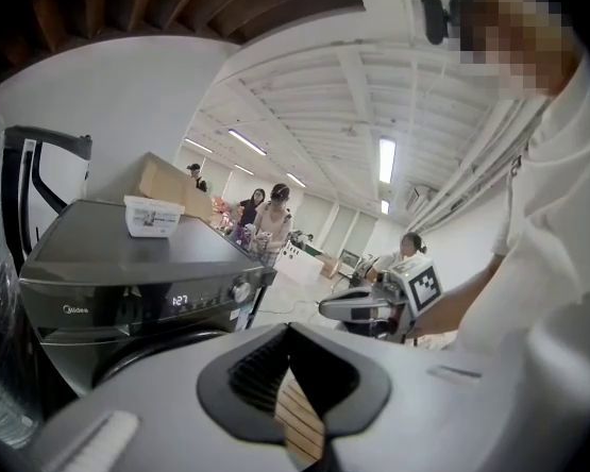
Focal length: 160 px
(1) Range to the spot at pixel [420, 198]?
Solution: 104.6 in
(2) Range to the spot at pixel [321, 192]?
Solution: 191.6 in
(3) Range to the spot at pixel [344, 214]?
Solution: 185.4 in
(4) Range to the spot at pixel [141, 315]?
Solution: 8.1 in
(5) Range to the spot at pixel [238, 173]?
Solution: 193.3 in
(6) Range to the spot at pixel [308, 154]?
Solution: 143.7 in
